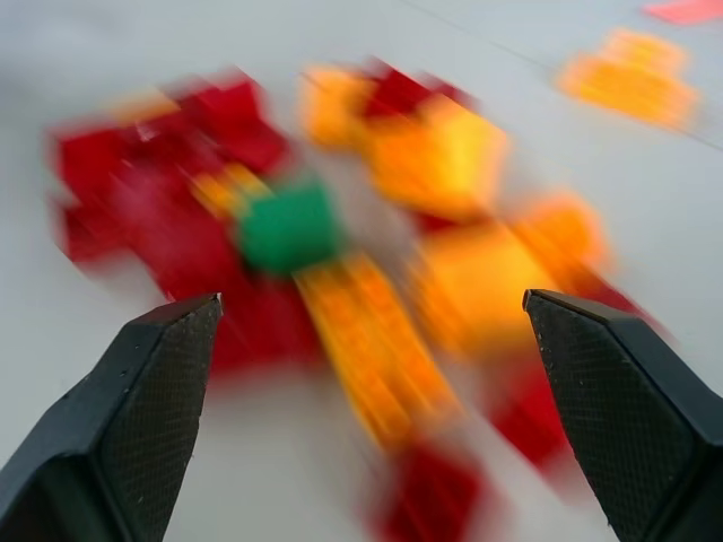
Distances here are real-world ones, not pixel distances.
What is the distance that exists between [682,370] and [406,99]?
0.566ft

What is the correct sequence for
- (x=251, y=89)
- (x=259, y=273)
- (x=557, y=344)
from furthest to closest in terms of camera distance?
(x=251, y=89) → (x=259, y=273) → (x=557, y=344)

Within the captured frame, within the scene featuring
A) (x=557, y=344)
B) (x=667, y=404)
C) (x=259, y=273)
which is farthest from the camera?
(x=259, y=273)

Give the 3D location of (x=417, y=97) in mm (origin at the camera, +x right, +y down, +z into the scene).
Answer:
(29, -80, 208)

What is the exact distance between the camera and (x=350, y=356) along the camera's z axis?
0.470 feet

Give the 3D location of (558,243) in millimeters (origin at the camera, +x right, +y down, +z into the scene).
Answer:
(76, -10, 167)

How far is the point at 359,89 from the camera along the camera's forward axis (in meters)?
0.217

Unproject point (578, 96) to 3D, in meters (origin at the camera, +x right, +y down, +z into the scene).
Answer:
(0.136, -0.104, 0.268)

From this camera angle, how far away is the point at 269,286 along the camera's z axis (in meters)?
0.158

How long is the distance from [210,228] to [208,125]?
69mm

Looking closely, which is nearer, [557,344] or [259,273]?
[557,344]

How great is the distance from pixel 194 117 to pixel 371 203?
0.314 feet

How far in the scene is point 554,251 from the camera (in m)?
0.165

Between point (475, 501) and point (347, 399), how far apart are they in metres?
0.050

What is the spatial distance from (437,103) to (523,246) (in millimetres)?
81

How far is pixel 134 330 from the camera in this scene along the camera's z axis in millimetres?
76

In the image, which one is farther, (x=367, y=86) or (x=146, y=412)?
(x=367, y=86)

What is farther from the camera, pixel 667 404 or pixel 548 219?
pixel 548 219

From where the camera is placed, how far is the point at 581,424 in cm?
8.0

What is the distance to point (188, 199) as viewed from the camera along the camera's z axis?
185mm

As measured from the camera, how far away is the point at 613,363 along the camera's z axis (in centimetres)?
7.0

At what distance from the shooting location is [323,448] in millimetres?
143

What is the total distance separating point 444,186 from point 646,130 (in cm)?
15.1
